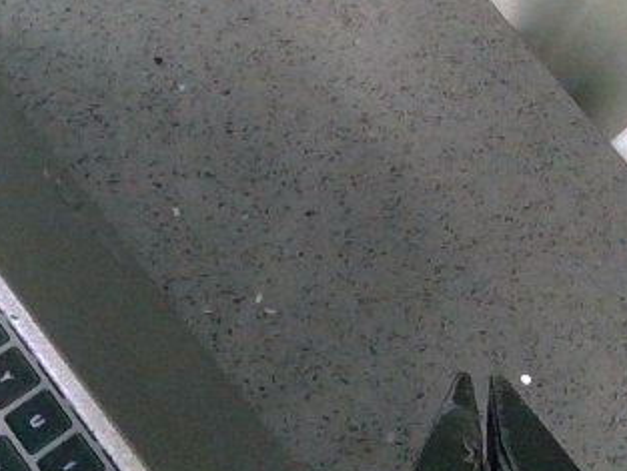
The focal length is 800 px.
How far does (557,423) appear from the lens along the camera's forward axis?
322 millimetres

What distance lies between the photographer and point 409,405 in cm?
31.5

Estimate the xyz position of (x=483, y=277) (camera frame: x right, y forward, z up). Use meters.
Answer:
(0.074, 0.340, -0.018)

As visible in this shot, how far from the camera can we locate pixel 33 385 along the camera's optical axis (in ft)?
0.934

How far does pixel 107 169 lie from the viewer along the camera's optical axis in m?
0.329

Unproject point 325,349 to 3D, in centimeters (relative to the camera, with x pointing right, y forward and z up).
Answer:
(0.5, 31.7, -4.5)

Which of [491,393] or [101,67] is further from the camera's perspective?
[101,67]

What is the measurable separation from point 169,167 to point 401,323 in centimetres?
11.5

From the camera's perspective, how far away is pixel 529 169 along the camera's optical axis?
1.194ft

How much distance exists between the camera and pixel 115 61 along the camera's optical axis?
1.141 feet

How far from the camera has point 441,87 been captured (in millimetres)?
371

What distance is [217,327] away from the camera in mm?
313

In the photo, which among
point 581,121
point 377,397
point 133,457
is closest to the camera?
point 133,457

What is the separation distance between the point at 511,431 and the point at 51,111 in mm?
290

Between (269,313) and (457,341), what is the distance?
0.078m

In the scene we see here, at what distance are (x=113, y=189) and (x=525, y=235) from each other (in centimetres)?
17.7

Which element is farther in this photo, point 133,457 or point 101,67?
point 101,67

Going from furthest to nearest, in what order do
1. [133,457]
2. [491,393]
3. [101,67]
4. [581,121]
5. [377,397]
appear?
[581,121] > [101,67] > [377,397] > [133,457] > [491,393]

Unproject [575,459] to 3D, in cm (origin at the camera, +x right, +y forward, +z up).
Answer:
(10.7, 31.8, -9.2)

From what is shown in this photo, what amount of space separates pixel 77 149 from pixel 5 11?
7.2cm

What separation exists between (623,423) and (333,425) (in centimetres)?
12.5

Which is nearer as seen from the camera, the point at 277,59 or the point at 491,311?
the point at 491,311

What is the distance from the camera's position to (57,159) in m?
0.327
